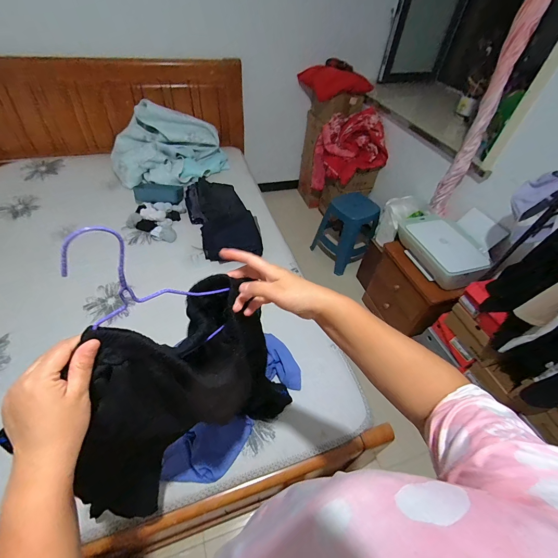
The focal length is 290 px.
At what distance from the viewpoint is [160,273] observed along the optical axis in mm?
1425

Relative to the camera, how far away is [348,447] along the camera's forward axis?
92.6 centimetres

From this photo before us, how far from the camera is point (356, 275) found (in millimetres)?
2020

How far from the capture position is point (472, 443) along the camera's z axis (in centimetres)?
30.1

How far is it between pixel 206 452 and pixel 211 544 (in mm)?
540

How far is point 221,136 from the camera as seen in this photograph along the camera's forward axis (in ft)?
7.002

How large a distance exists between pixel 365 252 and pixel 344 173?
580 mm

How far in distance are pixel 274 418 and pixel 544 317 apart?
88.5 centimetres

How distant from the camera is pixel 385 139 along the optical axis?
188.5cm

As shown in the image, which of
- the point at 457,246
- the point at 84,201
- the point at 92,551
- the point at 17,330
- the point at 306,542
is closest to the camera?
the point at 306,542

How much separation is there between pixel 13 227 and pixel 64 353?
1.649 meters

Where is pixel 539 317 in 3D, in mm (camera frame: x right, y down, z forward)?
(794, 118, 885)

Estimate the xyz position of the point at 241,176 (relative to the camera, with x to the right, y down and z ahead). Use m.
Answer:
(-0.243, -0.663, 1.875)

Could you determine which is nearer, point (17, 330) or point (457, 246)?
point (17, 330)

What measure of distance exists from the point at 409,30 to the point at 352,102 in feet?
2.301

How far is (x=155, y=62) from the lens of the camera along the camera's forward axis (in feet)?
5.799

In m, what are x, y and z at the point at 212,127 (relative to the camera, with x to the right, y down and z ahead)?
(-0.442, -1.000, 1.922)

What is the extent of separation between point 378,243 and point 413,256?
36.7 cm

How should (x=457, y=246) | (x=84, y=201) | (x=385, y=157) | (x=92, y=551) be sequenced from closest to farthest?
(x=92, y=551), (x=457, y=246), (x=84, y=201), (x=385, y=157)

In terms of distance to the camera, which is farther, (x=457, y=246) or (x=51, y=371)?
(x=457, y=246)

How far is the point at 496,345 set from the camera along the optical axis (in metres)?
1.085

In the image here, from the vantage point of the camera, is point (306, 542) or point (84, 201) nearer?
point (306, 542)

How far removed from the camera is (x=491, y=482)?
0.249m
